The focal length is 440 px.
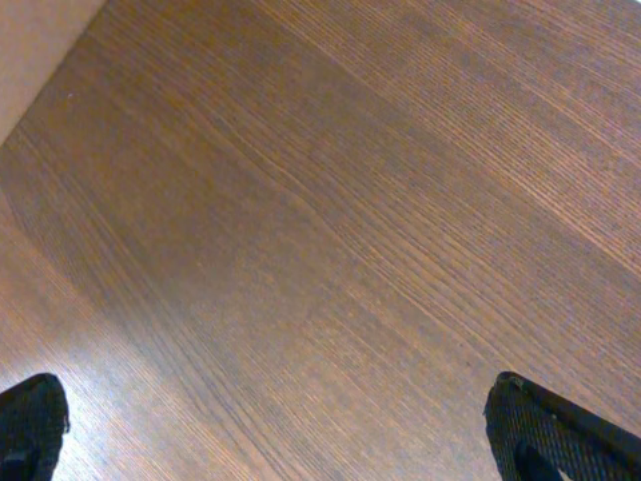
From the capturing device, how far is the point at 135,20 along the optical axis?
373 mm

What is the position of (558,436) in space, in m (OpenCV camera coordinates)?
(0.040, 0.033, 0.076)

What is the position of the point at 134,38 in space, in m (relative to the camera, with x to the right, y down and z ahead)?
(-0.166, -0.181, 0.372)

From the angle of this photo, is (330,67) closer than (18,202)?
Yes

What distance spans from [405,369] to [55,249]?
12.29 inches

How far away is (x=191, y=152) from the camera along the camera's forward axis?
0.354 metres

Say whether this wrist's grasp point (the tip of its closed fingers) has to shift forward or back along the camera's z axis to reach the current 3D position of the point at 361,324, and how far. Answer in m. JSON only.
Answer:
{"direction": "forward", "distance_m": 0.229}

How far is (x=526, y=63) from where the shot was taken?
32.4cm

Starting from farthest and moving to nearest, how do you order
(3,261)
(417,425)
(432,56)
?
(3,261) → (432,56) → (417,425)

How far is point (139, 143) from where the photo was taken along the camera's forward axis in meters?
0.362

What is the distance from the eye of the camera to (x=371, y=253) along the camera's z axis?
32.7cm

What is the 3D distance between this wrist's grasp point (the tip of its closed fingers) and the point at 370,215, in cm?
24.5

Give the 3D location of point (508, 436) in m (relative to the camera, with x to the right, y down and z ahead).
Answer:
(0.038, 0.040, 0.091)

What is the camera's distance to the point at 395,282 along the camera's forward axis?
1.060 feet

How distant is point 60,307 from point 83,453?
125mm

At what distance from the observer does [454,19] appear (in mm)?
334

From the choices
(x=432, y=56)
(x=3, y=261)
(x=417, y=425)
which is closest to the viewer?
(x=417, y=425)

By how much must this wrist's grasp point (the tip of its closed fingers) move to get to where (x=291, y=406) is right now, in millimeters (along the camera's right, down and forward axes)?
(-13, 91, 231)

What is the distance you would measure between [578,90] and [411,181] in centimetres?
12.9

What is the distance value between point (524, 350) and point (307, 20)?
0.297 metres

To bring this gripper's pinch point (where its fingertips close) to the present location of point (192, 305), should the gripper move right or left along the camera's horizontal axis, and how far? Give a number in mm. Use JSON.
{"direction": "left", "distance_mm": 94}

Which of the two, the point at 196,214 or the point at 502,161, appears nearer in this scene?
the point at 502,161

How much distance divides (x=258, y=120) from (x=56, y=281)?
226 mm

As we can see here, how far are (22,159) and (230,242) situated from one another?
0.729 feet

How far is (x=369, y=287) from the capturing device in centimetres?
32.5

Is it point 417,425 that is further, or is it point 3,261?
point 3,261

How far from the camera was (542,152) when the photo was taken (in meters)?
0.317
